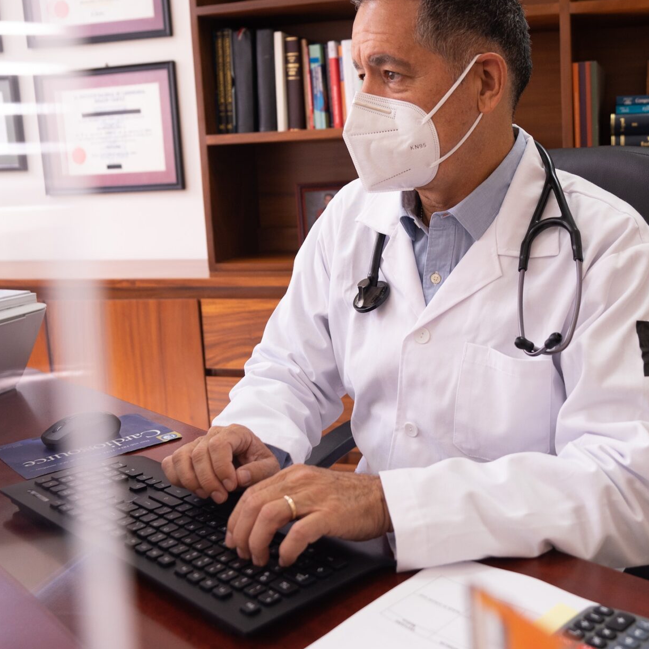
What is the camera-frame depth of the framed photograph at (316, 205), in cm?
243.6
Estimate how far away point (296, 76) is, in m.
2.275
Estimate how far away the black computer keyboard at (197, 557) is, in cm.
80.9
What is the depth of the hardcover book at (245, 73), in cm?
232.0
